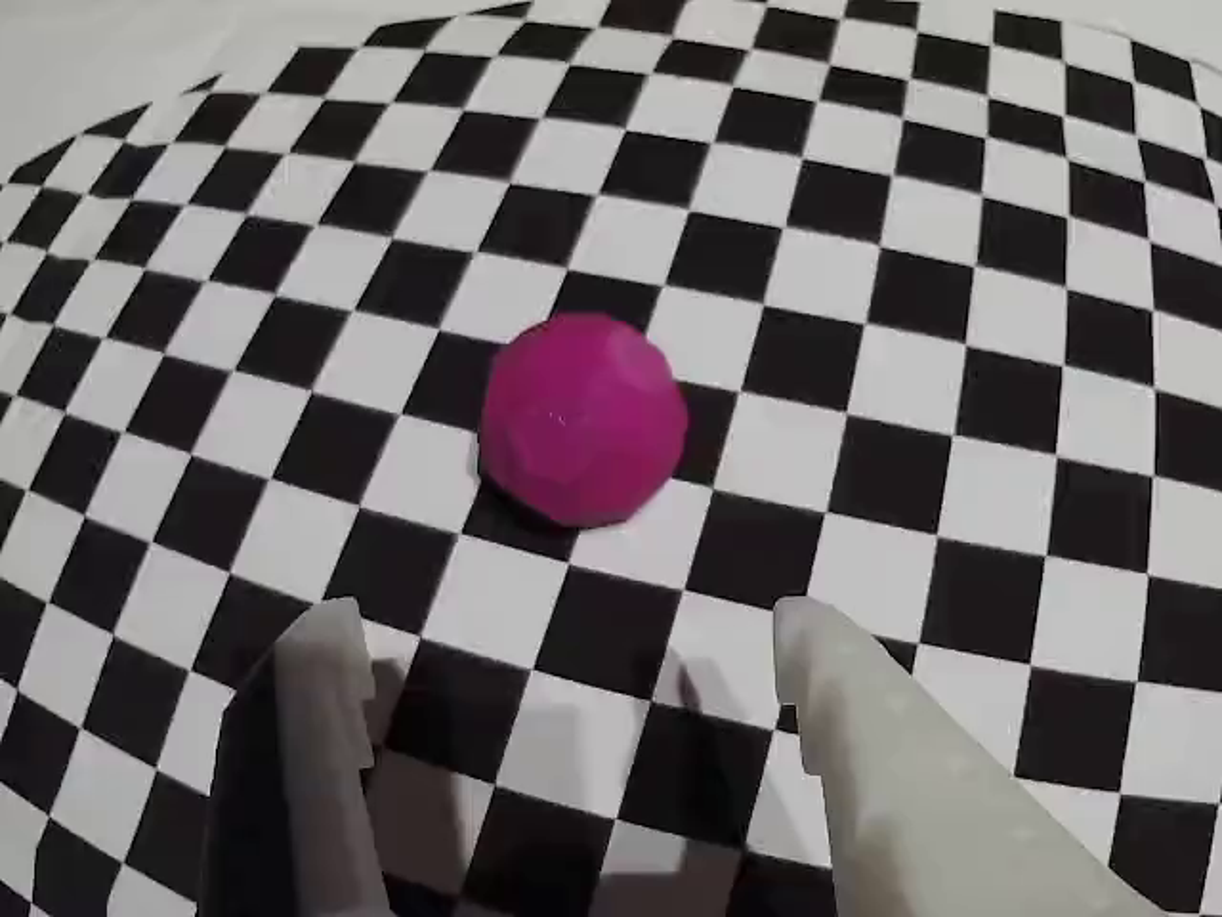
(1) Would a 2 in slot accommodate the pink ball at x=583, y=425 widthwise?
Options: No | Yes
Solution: Yes
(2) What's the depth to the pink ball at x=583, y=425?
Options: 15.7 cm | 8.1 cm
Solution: 15.7 cm
